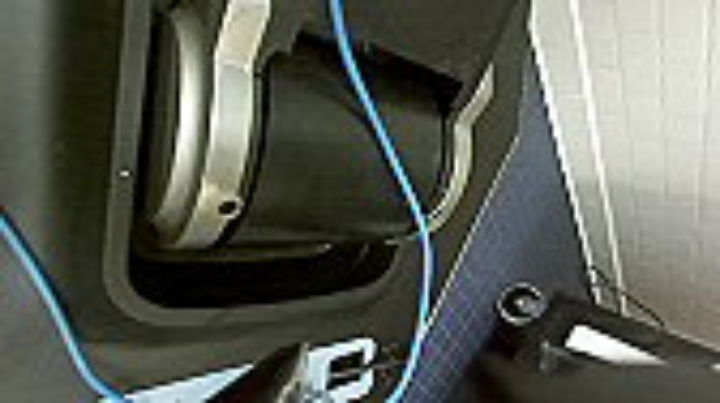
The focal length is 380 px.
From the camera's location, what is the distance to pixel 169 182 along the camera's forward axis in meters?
0.159

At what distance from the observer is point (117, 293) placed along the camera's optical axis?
19.1 cm

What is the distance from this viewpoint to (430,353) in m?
1.061

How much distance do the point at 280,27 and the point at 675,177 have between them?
138.5 cm

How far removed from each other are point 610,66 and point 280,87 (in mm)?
1147

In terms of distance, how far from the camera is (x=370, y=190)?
203mm

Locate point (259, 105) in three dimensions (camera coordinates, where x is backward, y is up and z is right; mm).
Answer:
(-157, 43, -39)

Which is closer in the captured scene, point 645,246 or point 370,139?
point 370,139

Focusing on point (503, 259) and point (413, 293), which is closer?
point (413, 293)

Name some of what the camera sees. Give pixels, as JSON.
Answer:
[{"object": "cable", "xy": [383, 139]}]

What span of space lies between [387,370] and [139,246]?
0.796 feet

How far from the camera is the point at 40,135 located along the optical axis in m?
0.185

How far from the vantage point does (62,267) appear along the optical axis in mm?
194

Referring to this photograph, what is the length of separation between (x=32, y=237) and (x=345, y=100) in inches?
6.54

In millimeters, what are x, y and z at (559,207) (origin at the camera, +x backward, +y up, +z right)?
(-1419, 12, 754)

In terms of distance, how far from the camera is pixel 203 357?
0.248 metres

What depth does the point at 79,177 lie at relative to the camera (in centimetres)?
19.1
